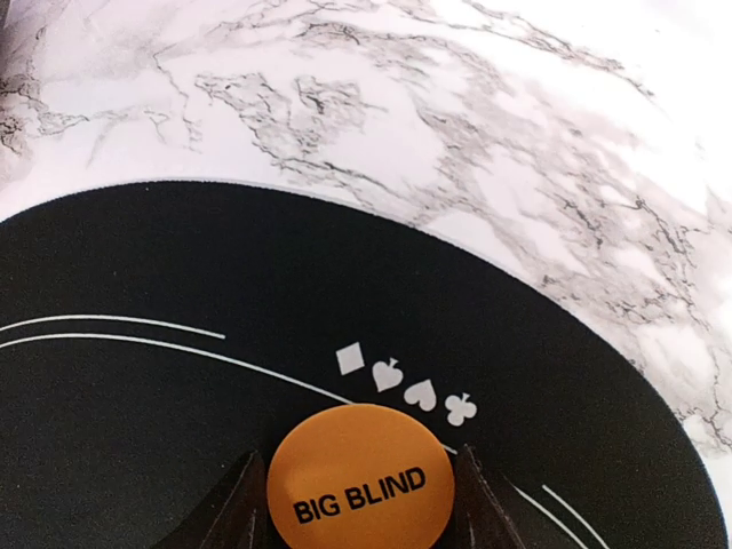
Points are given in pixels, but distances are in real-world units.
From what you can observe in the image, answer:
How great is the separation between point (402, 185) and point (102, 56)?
15.8 centimetres

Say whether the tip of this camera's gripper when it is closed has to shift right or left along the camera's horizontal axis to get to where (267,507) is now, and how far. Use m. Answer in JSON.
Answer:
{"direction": "left", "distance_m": 0.025}

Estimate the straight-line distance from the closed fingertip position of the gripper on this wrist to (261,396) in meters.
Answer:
0.03

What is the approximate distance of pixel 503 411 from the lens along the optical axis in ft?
0.32

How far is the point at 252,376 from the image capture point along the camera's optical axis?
102mm

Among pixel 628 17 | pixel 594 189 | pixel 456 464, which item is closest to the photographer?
pixel 456 464

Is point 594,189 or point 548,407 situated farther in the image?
point 594,189

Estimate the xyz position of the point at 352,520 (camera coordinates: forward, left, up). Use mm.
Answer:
(86, 1, -63)

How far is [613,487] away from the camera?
0.09 metres

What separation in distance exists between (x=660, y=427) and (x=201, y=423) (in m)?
0.14

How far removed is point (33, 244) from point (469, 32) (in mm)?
194

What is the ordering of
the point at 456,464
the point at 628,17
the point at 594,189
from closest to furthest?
the point at 456,464, the point at 594,189, the point at 628,17

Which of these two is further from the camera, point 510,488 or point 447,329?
point 447,329

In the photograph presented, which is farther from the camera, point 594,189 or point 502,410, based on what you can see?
point 594,189

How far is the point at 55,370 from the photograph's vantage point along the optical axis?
0.10 meters

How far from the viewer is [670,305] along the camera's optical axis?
0.357ft

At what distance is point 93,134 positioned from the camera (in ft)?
0.42

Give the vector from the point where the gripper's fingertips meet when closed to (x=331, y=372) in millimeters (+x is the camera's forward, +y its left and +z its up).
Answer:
(9, 8, 25)

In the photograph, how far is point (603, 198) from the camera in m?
0.12

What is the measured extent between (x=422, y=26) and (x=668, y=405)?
0.564ft

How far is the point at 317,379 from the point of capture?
102mm

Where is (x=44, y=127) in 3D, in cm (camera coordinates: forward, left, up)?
(13.2, 14.2, 6.5)

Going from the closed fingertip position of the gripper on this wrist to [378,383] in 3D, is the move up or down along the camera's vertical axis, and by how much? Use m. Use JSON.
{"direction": "up", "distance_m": 0.022}

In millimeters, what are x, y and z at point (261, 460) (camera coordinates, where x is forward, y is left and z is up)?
(92, 25, -49)

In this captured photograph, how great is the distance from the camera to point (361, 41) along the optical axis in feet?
0.45

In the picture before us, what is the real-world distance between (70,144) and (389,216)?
13.4cm

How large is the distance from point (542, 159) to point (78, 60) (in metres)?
0.22
